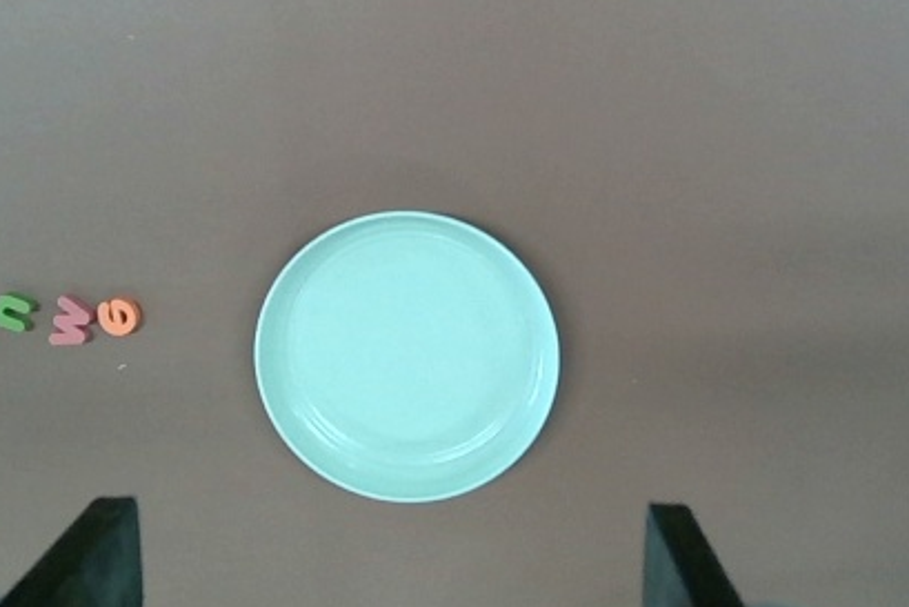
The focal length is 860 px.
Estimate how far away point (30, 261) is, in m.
0.58
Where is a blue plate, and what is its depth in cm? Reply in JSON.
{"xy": [403, 341], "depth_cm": 57.8}
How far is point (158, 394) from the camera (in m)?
0.60
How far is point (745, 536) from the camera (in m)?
0.60
